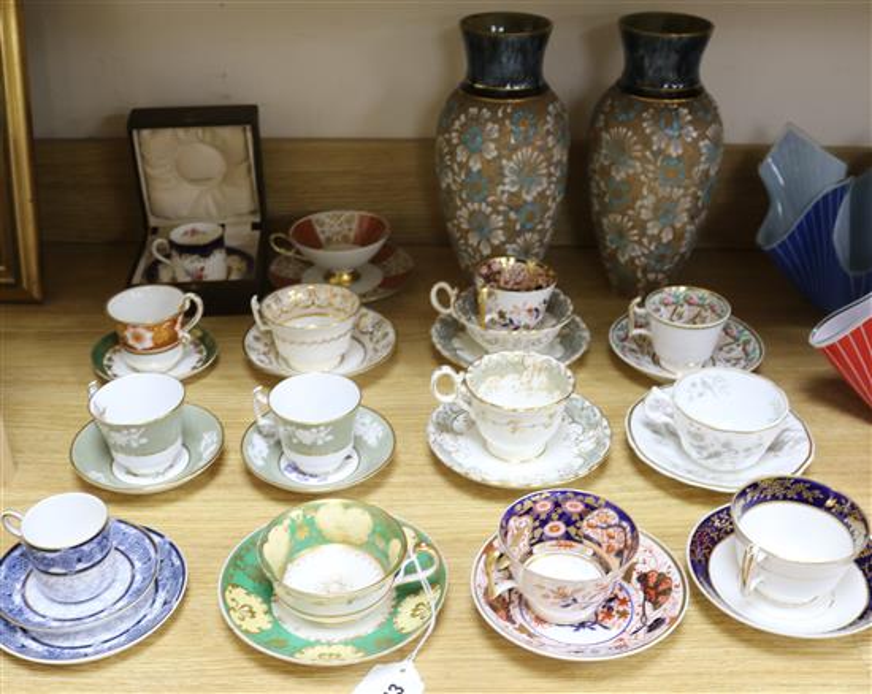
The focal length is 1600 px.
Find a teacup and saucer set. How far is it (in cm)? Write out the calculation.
Location: (332, 583)
Edges: (219, 596), (446, 572)
Apparent size = sqrt((446 - 219)**2 + (596 - 572)**2) = 228 px
True size ~ 15.1 cm
Depth = focal length * true size / apparent size = 1600 * 15.1 / 228 = 106.0 cm
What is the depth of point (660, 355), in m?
1.28
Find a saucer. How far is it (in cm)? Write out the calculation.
Location: (317, 636)
Edges: (221, 609), (428, 620)
Apparent size = sqrt((428 - 221)**2 + (620 - 609)**2) = 207 px
True size ~ 13.5 cm
Depth = focal length * true size / apparent size = 1600 * 13.5 / 207 = 104.3 cm
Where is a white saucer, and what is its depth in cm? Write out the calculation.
Location: (706, 477)
Edges: (630, 446), (810, 461)
Apparent size = sqrt((810 - 630)**2 + (461 - 446)**2) = 181 px
True size ~ 13.4 cm
Depth = focal length * true size / apparent size = 1600 * 13.4 / 181 = 118.5 cm
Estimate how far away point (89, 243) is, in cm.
149.4
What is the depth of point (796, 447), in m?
1.18
